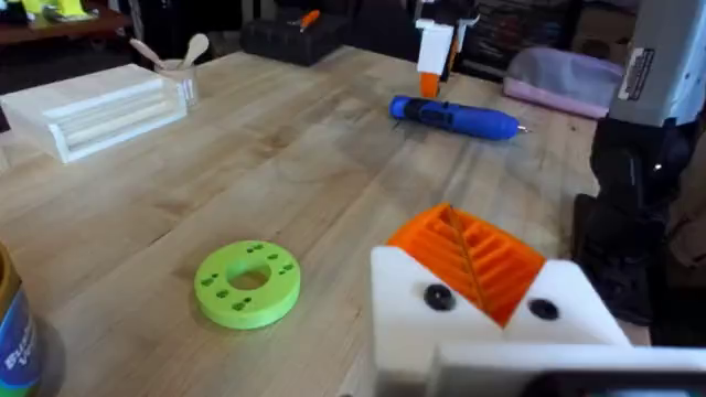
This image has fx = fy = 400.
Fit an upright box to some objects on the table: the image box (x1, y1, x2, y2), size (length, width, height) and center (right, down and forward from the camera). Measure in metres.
1. green plastic ring: [194, 240, 301, 330], [0.088, 0.087, 0.022], [-0.093, 0.079, 0.360] m

